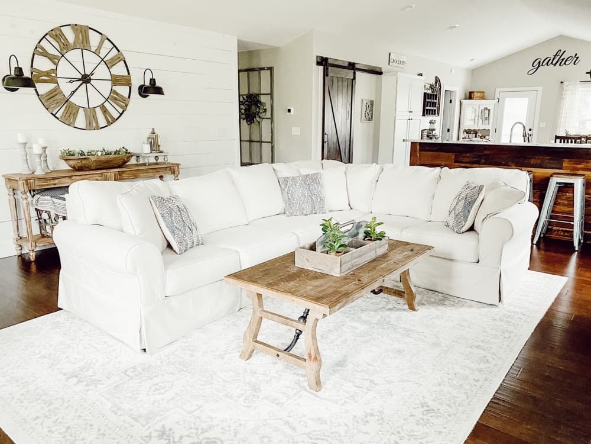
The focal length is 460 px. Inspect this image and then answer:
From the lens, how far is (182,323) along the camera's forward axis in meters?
2.80

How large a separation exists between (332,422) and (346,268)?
85 cm

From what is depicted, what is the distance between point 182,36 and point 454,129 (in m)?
7.74

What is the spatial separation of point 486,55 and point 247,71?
5931 mm

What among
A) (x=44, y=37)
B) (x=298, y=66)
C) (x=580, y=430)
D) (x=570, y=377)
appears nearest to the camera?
(x=580, y=430)

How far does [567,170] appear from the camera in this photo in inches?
208

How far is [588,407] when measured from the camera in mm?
2178

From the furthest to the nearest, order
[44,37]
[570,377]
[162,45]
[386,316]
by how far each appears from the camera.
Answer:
1. [162,45]
2. [44,37]
3. [386,316]
4. [570,377]

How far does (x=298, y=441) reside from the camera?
191cm

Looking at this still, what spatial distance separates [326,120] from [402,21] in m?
1.95

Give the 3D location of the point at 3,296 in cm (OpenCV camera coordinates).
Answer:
(-224, 57, 350)

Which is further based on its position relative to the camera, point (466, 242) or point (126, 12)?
point (126, 12)

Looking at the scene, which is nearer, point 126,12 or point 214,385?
point 214,385

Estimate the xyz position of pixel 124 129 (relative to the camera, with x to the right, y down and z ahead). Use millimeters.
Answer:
(-1970, -1065, 5266)

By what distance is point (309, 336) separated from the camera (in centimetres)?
229

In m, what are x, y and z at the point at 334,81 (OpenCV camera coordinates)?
(0.61, -2.22, 7.25)

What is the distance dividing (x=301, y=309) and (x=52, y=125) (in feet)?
10.8

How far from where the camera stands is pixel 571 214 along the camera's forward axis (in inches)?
209

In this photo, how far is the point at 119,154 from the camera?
4.93 metres

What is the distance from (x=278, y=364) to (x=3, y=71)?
3.79 metres

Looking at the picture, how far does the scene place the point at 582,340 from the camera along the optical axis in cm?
283

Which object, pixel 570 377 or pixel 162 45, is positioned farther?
pixel 162 45

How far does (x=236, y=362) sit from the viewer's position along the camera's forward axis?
8.35ft
